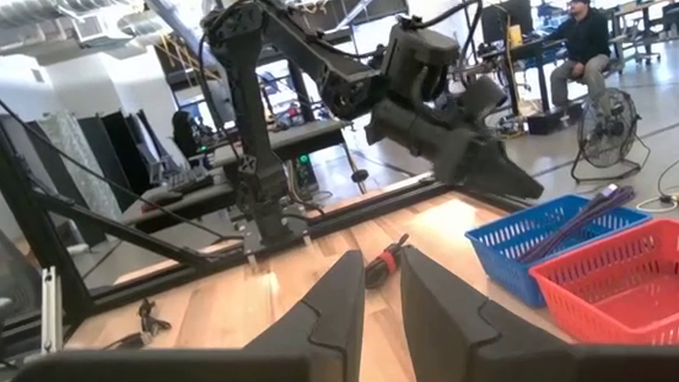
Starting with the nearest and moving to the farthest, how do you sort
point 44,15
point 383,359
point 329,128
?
point 383,359 < point 329,128 < point 44,15

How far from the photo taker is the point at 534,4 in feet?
14.099

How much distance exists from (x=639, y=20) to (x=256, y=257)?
5.429 m

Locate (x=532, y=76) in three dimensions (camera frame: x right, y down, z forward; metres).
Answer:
(2.191, -1.296, 4.494)

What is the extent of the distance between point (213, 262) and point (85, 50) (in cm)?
543.8

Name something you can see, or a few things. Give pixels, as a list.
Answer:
- cable (588, 214)

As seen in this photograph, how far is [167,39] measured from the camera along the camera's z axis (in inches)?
193.46

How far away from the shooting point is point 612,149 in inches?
109.35

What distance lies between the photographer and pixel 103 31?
460.5 centimetres

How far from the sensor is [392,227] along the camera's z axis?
0.697 meters

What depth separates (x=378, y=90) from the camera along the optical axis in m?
0.466

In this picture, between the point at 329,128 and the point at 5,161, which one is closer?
the point at 5,161

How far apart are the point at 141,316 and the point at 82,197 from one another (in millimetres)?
4999

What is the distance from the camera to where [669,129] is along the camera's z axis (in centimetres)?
325.3

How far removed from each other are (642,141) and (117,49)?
18.610ft

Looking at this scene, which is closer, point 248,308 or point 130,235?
point 248,308

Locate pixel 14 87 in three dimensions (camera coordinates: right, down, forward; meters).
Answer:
(-3.833, -1.214, 4.742)

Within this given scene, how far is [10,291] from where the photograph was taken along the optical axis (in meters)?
1.845
